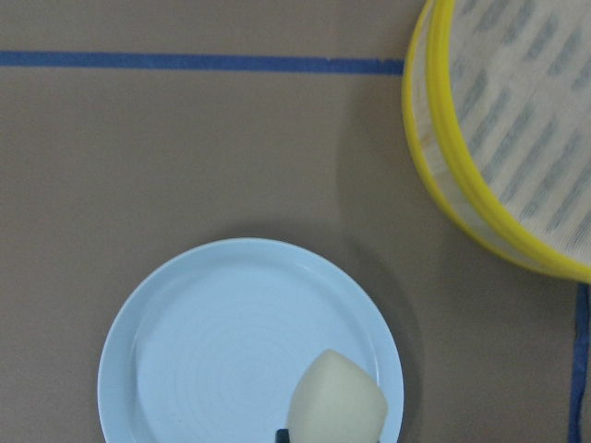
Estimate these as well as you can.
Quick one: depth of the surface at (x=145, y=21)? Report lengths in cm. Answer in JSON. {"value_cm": 28.6}
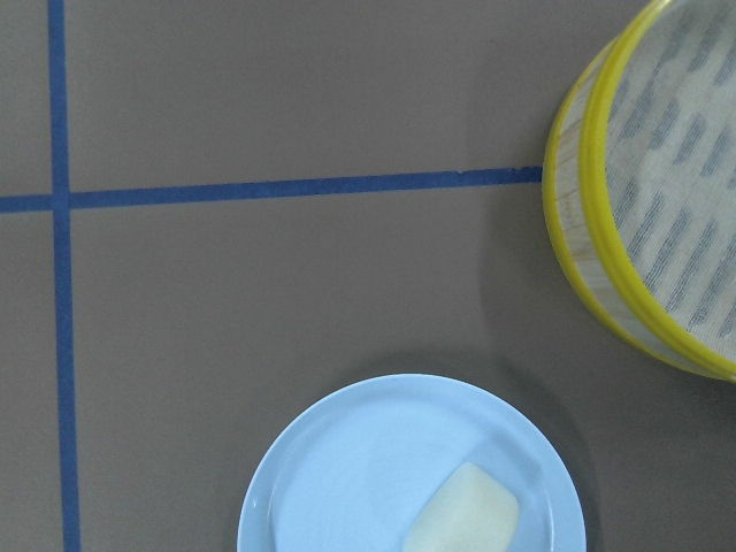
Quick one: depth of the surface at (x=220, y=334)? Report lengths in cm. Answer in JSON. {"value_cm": 32.2}
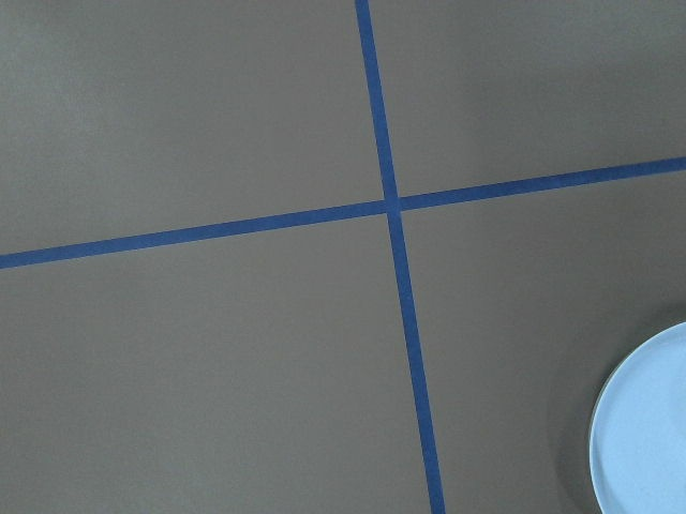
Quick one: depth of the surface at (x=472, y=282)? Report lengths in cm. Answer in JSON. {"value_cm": 36.2}
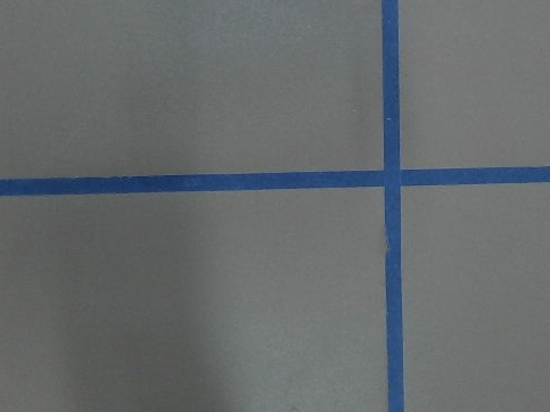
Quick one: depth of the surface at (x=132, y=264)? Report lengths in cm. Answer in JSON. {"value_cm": 33.2}
